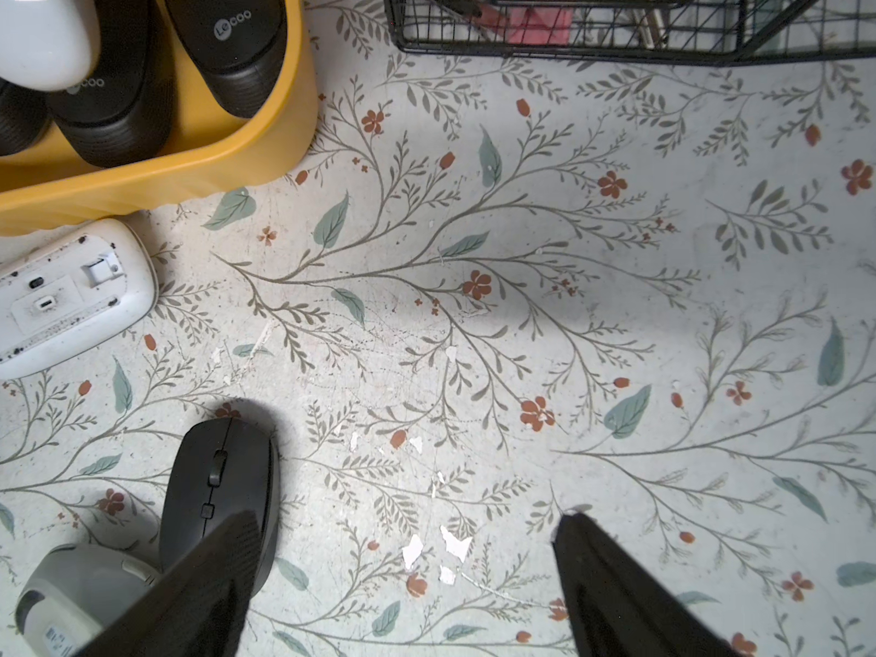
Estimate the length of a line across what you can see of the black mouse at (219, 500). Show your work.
True size ≈ 5.9 cm
Opposite edges: (166, 490), (278, 513)
Apparent size = √((278 - 166)² + (513 - 490)²) = 114 px
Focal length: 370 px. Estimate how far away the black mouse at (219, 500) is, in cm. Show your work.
Depth = focal length × true size / apparent size = 370 × 5.9 / 114 = 19.1 cm
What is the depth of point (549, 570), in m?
0.212
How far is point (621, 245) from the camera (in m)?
0.208
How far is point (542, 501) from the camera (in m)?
0.212
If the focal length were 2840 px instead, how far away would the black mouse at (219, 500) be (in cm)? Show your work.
Depth = focal length × true size / apparent size = 2840 × 5.9 / 114 = 147.0 cm
